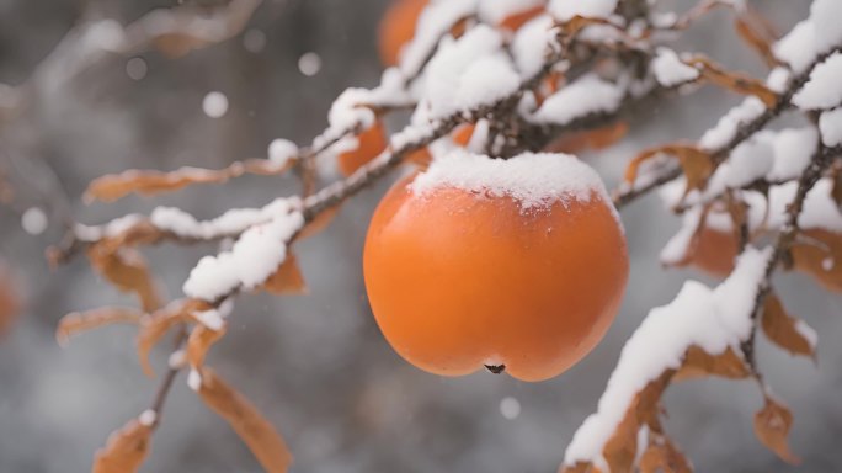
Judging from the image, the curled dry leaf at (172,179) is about 7 cm long.
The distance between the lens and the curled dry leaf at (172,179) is 43 cm.
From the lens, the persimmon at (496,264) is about 37 cm away.
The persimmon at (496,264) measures 7 cm across.
